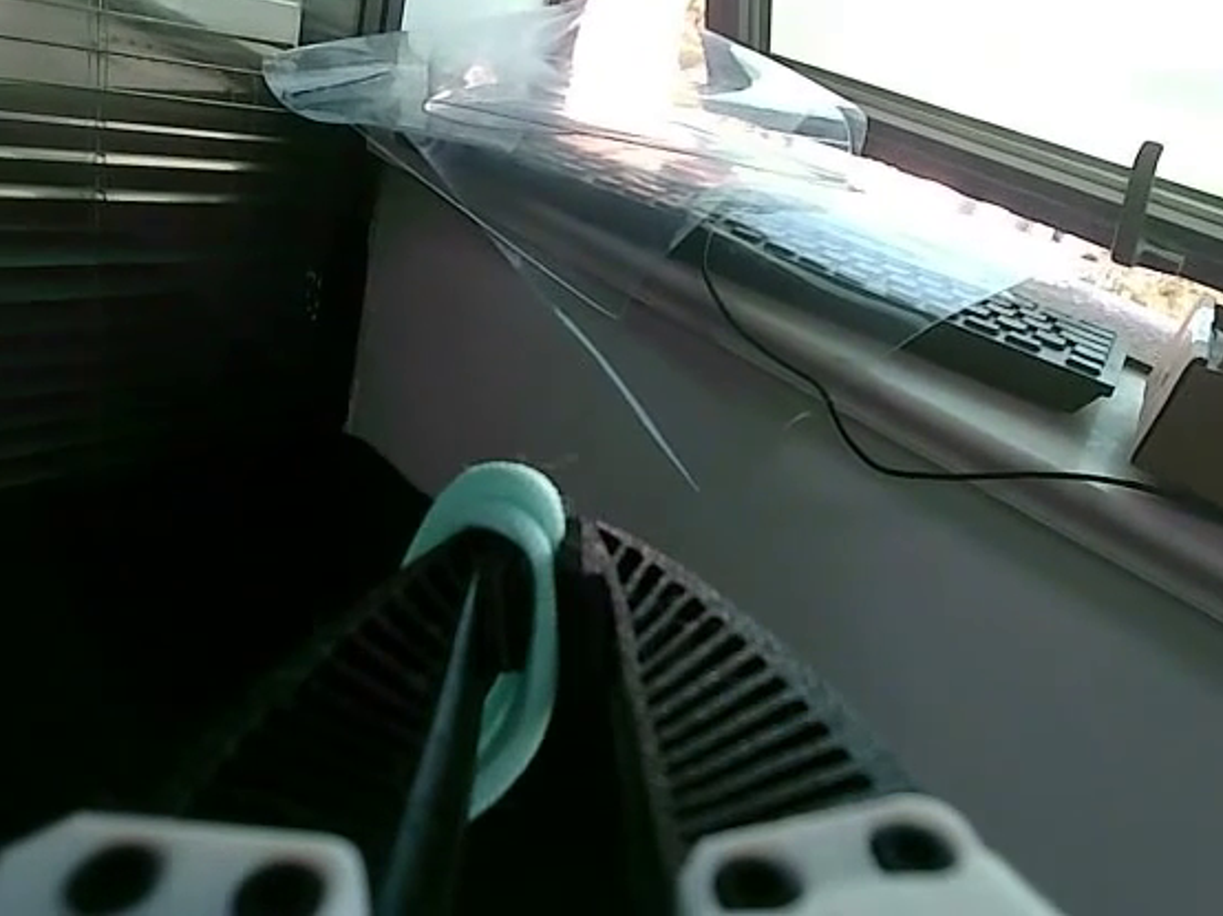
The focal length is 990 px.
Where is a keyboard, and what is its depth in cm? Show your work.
Position in the image: (780, 248)
Opposite edges: (528, 141), (1115, 383)
Size in pixels = √((1115 − 528)² + (383 − 141)²) = 635 px
Physical size ≈ 34.0 cm
Distance = focal length × physical size ÷ size in pixels = 990 × 34.0 ÷ 635 = 53.0 cm
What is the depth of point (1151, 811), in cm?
43.9
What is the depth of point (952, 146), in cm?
86.6
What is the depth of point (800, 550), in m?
0.542
